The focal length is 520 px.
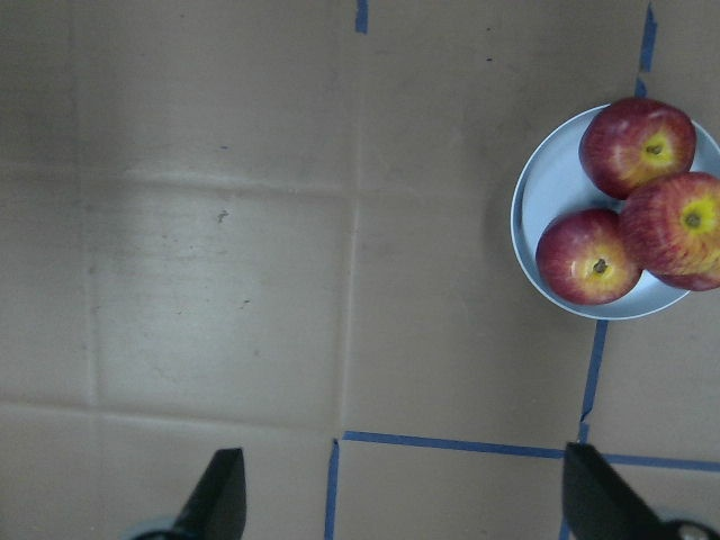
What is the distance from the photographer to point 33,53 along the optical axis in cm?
45.0

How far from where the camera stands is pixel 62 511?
0.546m

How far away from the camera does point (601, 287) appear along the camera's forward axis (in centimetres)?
39.7

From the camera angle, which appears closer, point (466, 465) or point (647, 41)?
point (647, 41)

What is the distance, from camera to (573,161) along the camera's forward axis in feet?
1.444

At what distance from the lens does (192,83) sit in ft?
1.474

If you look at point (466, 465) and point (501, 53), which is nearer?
point (501, 53)

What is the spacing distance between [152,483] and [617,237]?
19.56 inches

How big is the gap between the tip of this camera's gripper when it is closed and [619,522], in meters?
0.064

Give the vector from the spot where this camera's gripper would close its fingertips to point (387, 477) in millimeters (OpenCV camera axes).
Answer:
(10, 151, 359)

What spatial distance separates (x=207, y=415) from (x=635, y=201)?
1.384 feet

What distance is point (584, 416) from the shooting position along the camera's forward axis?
19.49 inches

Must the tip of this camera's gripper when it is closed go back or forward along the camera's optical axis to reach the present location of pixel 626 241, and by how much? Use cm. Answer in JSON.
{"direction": "forward", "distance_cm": 20.7}

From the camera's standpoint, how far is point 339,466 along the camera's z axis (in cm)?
51.9

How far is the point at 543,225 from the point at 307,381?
262 millimetres

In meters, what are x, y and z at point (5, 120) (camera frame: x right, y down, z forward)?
(-0.324, -0.131, 0.463)

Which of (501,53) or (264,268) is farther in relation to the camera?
(264,268)

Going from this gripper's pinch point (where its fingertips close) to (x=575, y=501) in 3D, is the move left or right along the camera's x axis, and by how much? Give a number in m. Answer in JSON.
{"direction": "right", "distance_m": 0.045}

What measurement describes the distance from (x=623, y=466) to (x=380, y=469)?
23.6cm

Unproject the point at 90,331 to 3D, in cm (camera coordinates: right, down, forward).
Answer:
(-26.6, 6.3, 50.0)

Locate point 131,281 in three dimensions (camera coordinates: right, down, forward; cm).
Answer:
(-22.2, 1.4, 48.8)

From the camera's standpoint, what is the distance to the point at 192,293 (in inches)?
19.22

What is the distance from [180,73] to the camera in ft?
1.470

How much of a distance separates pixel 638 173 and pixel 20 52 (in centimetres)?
51.9

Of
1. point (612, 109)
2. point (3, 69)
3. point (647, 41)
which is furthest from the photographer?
point (3, 69)

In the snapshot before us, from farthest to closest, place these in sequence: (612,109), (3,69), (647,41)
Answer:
(3,69)
(647,41)
(612,109)

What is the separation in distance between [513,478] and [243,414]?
274 millimetres
